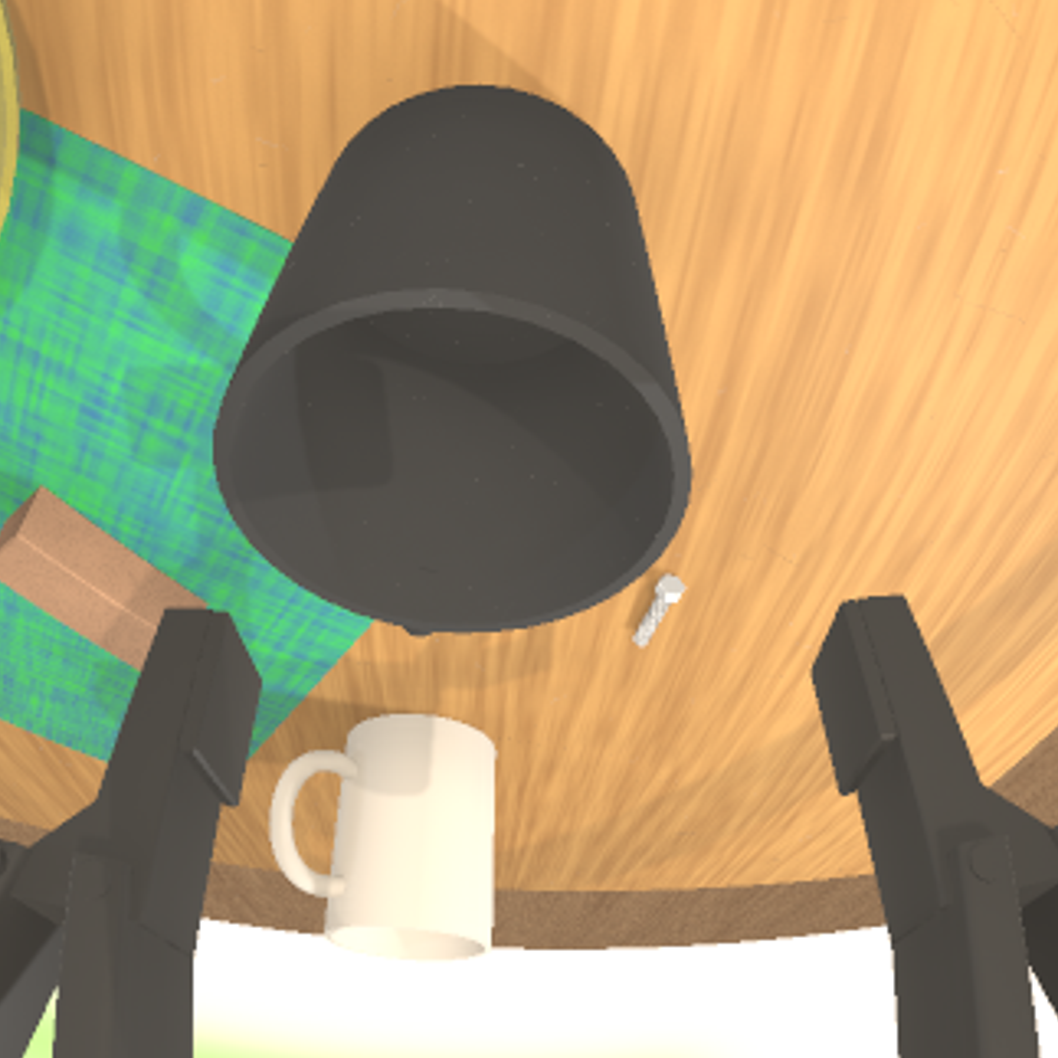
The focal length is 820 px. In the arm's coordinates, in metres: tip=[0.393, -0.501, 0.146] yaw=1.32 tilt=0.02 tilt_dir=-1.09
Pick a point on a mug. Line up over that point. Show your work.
Mug: pixel (460, 407)
Spot straight below the gripper: (535, 231)
Gap right in the picture ~ -0.019 m
Gap up in the picture ~ -0.040 m
Picture right, in the arm's axes = (cos(yaw), sin(yaw)) = (cos(1.32), sin(1.32)) = (0.248, 0.969)
Picture up, in the arm's axes = (-sin(yaw), cos(yaw)) = (-0.969, 0.248)
Move = gap right * picture right + gap up * picture up = -0.019 * (0.248, 0.969) + (-0.040) * (-0.969, 0.248) = (0.034, -0.028) m
New position = tip + move = (0.393, -0.501) + (0.034, -0.028) = (0.427, -0.529) m
Length of the move = sqrt(0.034**2 + (-0.028)**2) = 0.044 m
Lined up before moving (within 0.02 m)? 0.044 >= 0.02, so no
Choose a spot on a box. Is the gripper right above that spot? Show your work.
Box: pixel (83, 578)
Spot straight below the gripper: (535, 231)
Gap right in the picture ~ -0.160 m
Gap up in the picture ~ -0.115 m
Picture right, in the arm's axes = (cos(yaw), sin(yaw)) = (cos(1.32), sin(1.32)) = (0.248, 0.969)
Picture up, in the arm's axes = (-sin(yaw), cos(yaw)) = (-0.969, 0.248)
Move = gap right * picture right + gap up * picture up = -0.160 * (0.248, 0.969) + (-0.115) * (-0.969, 0.248) = (0.072, -0.184) m
New position = tip + move = (0.393, -0.501) + (0.072, -0.184) = (0.465, -0.685) m
Length of the move = sqrt(0.072**2 + (-0.184)**2) = 0.198 m
Lined up (within 0.02 m)? 0.198 >= 0.02, so no
